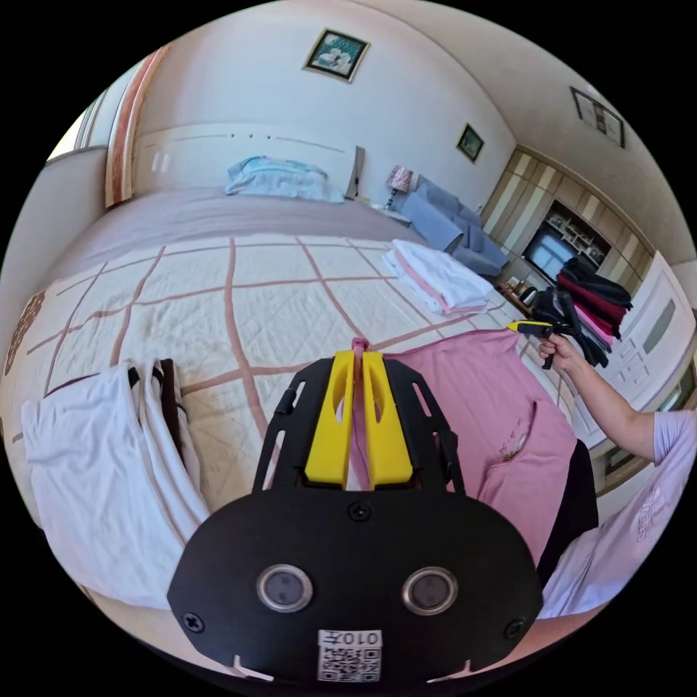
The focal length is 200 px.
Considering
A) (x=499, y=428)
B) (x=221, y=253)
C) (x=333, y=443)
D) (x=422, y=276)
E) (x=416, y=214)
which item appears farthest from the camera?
(x=416, y=214)

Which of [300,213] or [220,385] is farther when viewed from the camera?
[300,213]

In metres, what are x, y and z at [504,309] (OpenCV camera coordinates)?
(0.677, -0.199, 0.736)

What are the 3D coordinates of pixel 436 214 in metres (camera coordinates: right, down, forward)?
(0.847, -1.382, 1.623)

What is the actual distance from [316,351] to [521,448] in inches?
15.29

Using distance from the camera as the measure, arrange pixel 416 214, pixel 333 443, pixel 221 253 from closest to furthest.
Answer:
pixel 333 443
pixel 221 253
pixel 416 214

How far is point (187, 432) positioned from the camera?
5.86 inches

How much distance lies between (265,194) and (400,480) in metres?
1.43

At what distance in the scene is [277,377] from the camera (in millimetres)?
233

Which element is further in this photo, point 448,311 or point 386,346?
point 448,311

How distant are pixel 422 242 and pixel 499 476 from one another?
1.18 metres

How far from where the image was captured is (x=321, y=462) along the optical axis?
65mm

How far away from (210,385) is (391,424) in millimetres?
210

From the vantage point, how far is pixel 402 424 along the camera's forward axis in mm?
78

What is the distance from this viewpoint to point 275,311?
30.6 centimetres

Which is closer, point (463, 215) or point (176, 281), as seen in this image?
point (176, 281)

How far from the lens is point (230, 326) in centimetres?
25.9

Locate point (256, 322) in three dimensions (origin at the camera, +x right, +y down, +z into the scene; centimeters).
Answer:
(-13.9, -4.7, 27.9)

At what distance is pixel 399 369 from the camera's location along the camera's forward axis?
10.7 centimetres

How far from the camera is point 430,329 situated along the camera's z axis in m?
0.41

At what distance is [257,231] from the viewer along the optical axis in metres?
0.51

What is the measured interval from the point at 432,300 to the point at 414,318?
0.330 ft

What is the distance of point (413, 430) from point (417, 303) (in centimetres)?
44.6
